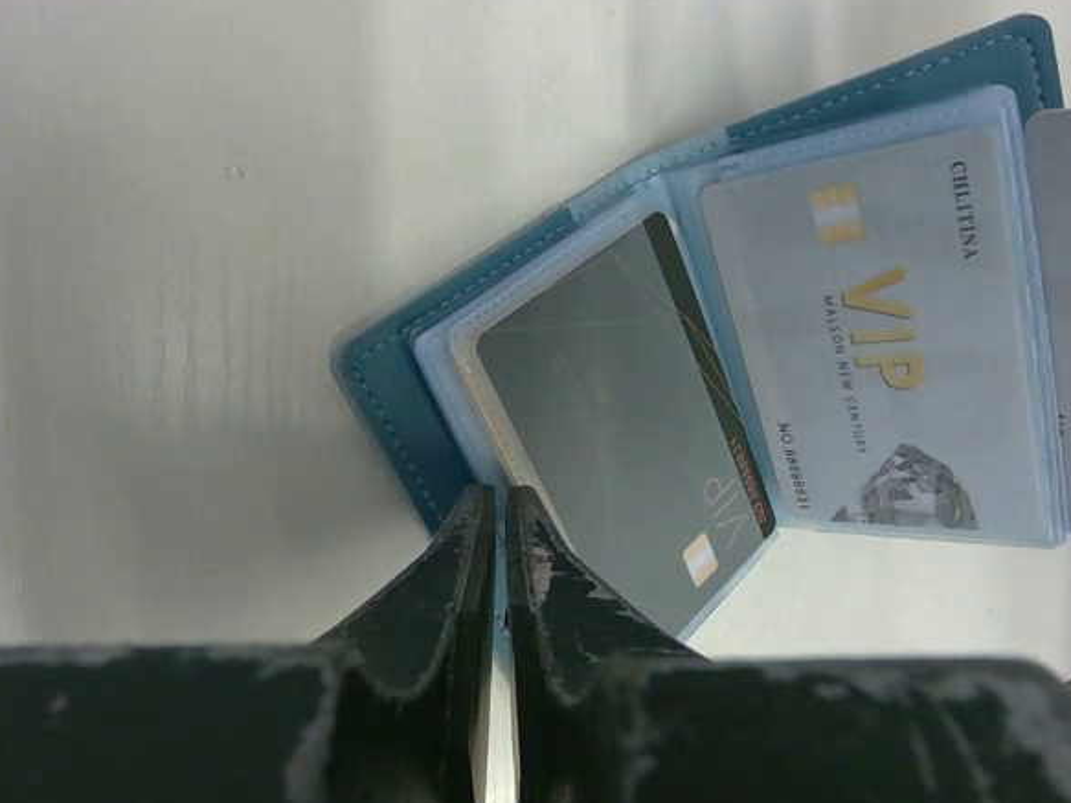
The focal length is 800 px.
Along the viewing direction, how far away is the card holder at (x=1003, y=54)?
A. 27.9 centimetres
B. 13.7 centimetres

B. 13.7 centimetres

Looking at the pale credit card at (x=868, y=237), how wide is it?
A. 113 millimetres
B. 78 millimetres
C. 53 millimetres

C. 53 millimetres

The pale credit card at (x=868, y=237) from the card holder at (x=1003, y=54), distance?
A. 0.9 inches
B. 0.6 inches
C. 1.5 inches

C. 1.5 inches

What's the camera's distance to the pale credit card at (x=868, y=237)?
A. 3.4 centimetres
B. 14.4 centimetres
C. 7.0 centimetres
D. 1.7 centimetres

B. 14.4 centimetres

